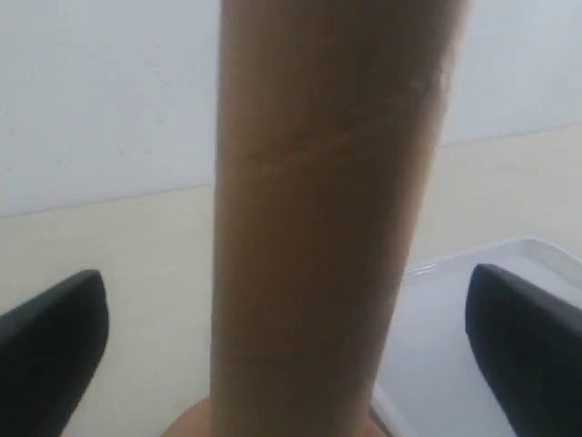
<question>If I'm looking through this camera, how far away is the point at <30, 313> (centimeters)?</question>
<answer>8.8 cm</answer>
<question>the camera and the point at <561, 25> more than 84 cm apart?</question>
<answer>no</answer>
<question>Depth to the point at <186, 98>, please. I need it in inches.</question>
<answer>17.5 in</answer>
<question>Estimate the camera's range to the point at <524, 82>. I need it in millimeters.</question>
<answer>662 mm</answer>
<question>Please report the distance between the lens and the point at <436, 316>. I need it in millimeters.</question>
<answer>330 mm</answer>
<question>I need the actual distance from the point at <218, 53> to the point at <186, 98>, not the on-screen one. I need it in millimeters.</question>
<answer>54 mm</answer>
